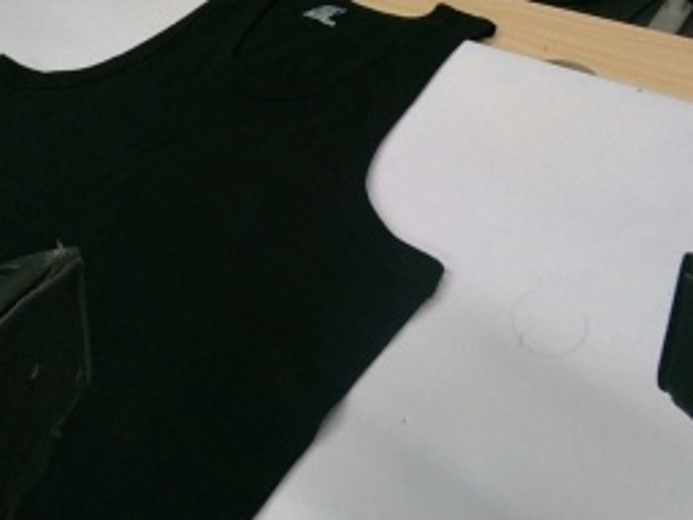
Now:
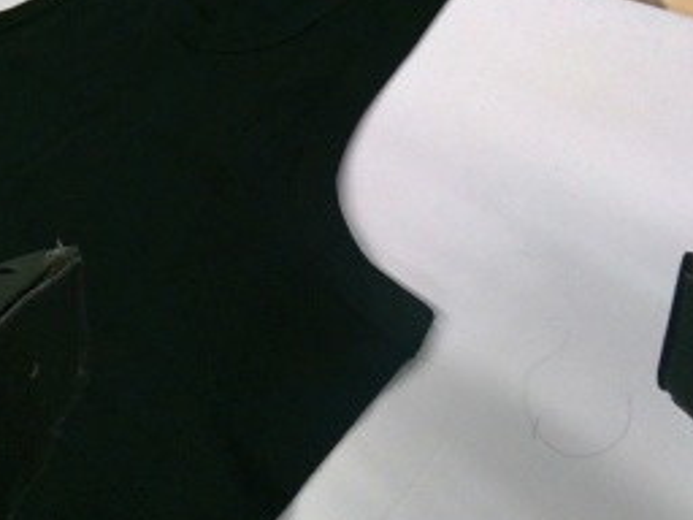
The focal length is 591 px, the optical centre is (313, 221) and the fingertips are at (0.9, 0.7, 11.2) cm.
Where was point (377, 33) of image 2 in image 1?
[388, 88]
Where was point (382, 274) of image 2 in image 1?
[404, 244]
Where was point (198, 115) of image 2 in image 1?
[254, 141]
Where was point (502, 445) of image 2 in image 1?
[498, 351]
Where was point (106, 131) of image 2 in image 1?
[180, 152]
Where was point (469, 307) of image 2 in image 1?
[469, 264]
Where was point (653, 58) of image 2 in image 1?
[590, 106]
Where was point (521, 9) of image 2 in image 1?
[494, 74]
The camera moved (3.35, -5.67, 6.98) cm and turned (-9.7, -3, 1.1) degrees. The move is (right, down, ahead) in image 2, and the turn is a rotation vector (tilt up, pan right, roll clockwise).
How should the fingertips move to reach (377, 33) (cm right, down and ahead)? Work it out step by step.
In image 1: (388, 88)
Lens distortion: small
Corrected for the turn = (388, 88) rotated by (9.7, 3, -1.1) degrees = (421, -26)
Parallax in y = -26 − 33 = -59 px
Pixels from centre = -26 − 221 = -247 px
Depth = (focal length × move down − pixels from centre × move ahead) / parallax = (591 × (-5.67) − (-247) × 6.98) / (-59) = (-3350.97 − (-1724.06)) / (-59) = -1626.91 / (-59) = 27.6 cm
Right of the camera = (x − centre x) × depth / focal length = (377 − 313) × 27.6 / 591 = 3.0 cm
Down from the camera = (y − centre y) × depth / focal length = (33 − 221) × 27.6 / 591 = -8.8 cm
From the fingertips = (right, down, depth) − fingertips = (3.0, -8.8, 27.6) − (0.9, 0.7, 11.2) = (2.1, -9.5, 16.4) cm
Between the fingers? no
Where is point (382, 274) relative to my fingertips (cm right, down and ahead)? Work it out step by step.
In image 1: (404, 244)
Lens distortion: small
Corrected for the turn = (404, 244) rotated by (9.7, 3, -1.1) degrees = (436, 141)
Parallax in y = 141 − 274 = -133 px
Pixels from centre = 141 − 221 = -80 px
Depth = (focal length × move down − pixels from centre × move ahead) / parallax = (591 × (-5.67) − (-80) × 6.98) / (-133) = (-3350.97 − (-558.4)) / (-133) = -2792.57 / (-133) = 21.0 cm
Right of the camera = (x − centre x) × depth / focal length = (382 − 313) × 21.0 / 591 = 2.5 cm
Down from the camera = (y − centre y) × depth / focal length = (274 − 221) × 21.0 / 591 = 1.9 cm
From the fingertips = (right, down, depth) − fingertips = (2.5, 1.9, 21.0) − (0.9, 0.7, 11.2) = (1.6, 1.2, 9.8) cm
Between the fingers? no
